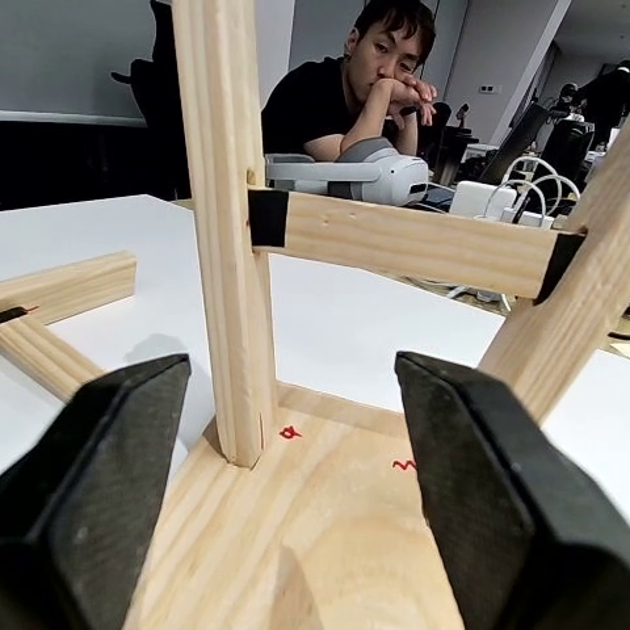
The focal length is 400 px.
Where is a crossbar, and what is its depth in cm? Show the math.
Pixel: (411, 242)
Opposite edges: (249, 218), (565, 270)
Size in pixels = √((565 - 249)² + (270 - 218)²) = 320 px
True size ≈ 11.4 cm
Depth = focal length · true size / size in pixels = 400 · 11.4 / 320 = 14.2 cm
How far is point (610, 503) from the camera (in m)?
0.053
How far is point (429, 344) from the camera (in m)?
0.337
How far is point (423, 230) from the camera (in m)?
0.143
